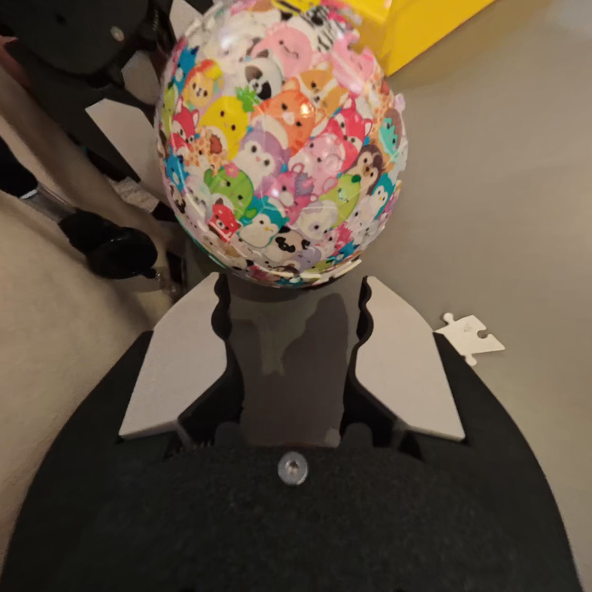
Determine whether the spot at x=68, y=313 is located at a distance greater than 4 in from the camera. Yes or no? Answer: Yes
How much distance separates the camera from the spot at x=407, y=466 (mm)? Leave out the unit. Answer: 50
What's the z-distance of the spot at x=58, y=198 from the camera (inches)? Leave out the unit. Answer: 4.9
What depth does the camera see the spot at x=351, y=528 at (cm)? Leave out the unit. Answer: 4.2
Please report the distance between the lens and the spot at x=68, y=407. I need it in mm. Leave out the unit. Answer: 119
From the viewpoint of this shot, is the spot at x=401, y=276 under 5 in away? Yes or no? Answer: No
